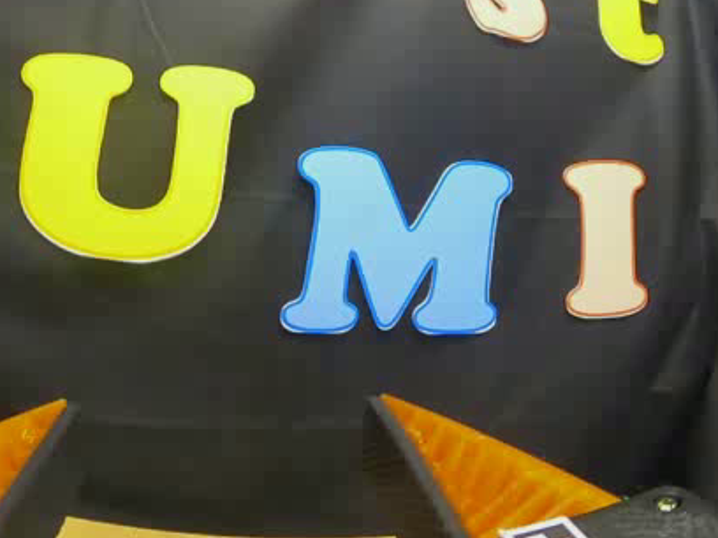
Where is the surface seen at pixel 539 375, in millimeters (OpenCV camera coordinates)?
(293, 199, 883)

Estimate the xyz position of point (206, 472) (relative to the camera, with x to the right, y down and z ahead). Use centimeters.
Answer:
(-19.3, 33.1, 74.1)

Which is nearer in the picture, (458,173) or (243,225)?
(243,225)

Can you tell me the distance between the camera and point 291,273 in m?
0.751

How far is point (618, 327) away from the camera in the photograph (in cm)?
93.2

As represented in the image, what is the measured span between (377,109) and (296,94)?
0.118 metres

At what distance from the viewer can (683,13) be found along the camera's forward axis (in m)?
0.994

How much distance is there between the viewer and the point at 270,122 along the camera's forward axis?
730 millimetres

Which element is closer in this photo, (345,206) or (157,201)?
(157,201)

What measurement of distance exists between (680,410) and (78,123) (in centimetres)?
120.9

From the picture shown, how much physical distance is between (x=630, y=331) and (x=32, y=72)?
1.049 meters

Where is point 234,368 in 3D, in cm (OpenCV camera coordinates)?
(-15.6, 15.2, 73.7)

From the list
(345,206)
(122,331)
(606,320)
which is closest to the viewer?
(122,331)

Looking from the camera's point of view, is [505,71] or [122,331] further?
[505,71]

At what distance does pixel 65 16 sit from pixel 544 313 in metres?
0.862

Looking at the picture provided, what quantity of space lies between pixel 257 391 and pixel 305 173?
339mm

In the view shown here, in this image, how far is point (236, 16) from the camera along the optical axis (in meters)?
0.709

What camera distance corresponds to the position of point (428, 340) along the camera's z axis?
82.0cm

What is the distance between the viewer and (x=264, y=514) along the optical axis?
0.774 metres

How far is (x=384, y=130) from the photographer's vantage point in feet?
2.569

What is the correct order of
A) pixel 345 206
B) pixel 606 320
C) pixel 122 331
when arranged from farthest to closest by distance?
1. pixel 606 320
2. pixel 345 206
3. pixel 122 331

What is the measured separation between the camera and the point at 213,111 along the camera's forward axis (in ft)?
2.296

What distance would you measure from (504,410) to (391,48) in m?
0.649
